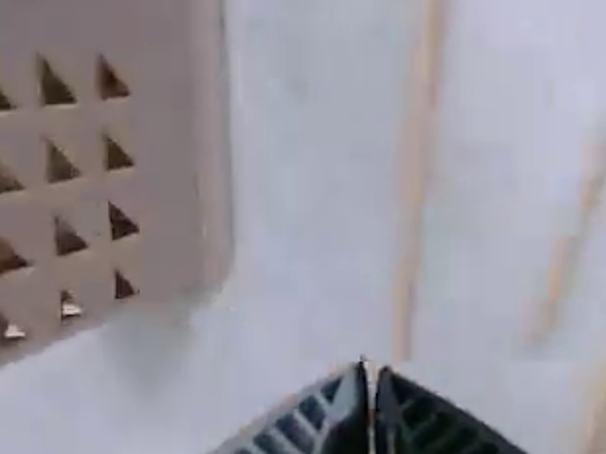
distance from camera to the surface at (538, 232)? 7.4 in
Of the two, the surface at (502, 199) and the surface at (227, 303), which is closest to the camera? The surface at (502, 199)
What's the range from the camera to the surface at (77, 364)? 10.6 in
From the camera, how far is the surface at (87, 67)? 7.5 in
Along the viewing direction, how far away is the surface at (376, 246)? 8.2 in
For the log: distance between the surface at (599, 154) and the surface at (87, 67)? 4.2 in
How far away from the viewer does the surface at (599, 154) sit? 7.0 in
